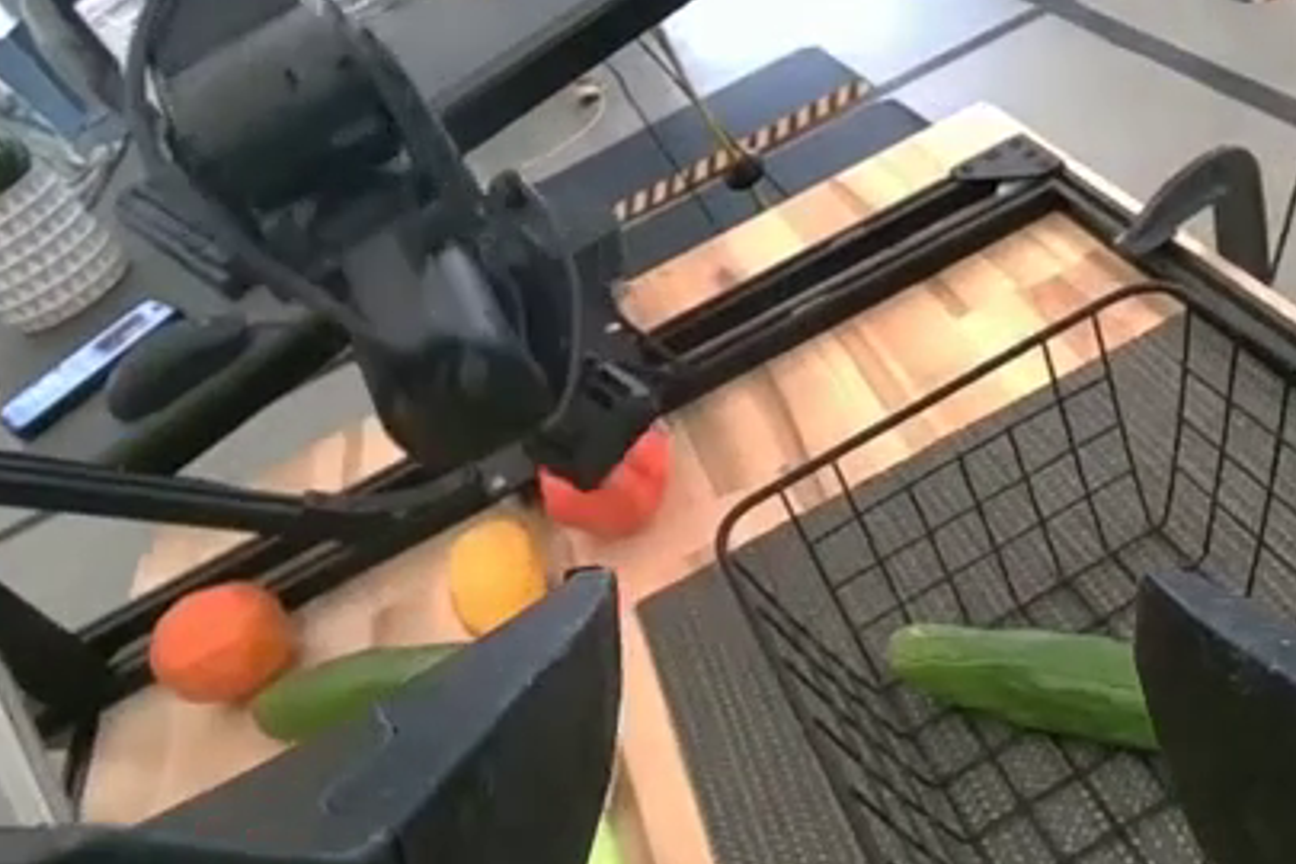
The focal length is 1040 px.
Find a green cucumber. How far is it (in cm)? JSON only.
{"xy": [1041, 680], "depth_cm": 42.8}
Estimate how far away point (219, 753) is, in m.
0.615
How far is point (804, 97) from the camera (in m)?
2.903
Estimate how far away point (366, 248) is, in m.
0.371
